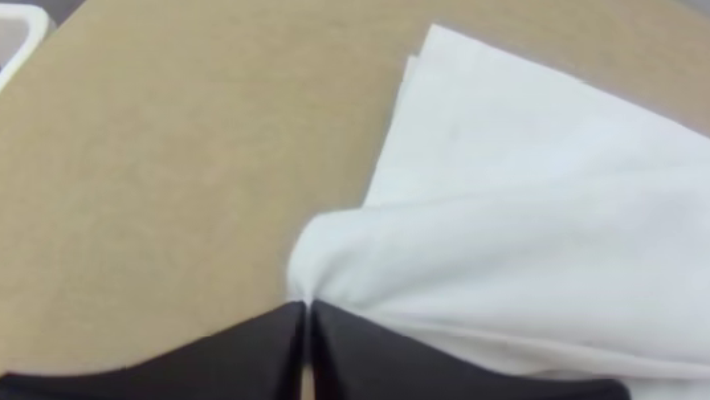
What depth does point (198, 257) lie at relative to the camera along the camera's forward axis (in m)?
0.171

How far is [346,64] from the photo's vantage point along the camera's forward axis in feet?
0.763

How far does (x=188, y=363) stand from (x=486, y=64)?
0.211 metres

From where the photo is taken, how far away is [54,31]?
26.0 centimetres

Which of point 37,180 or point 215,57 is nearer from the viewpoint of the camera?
point 37,180

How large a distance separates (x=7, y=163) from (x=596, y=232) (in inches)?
11.25

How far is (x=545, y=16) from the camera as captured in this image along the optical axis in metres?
0.275

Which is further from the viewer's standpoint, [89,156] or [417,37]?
[417,37]

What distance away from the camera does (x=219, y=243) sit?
0.573ft

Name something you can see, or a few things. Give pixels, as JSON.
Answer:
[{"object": "t-shirt", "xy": [603, 253]}]

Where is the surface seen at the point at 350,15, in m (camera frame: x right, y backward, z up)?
(-0.001, -0.257, 0.110)

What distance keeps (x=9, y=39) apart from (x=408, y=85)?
31.8cm

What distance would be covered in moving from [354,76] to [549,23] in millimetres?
149

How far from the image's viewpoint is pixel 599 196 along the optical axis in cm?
18.1

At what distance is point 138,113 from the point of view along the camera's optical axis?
8.19 inches

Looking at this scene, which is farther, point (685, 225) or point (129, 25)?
point (129, 25)

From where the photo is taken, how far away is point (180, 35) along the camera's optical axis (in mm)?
242

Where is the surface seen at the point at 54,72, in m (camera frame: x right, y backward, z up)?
(-0.179, -0.225, 0.078)
